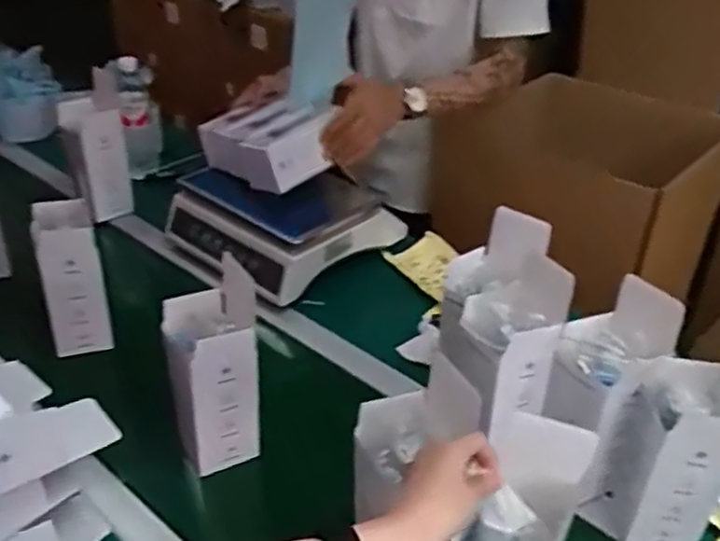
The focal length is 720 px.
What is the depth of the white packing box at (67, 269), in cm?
93.8
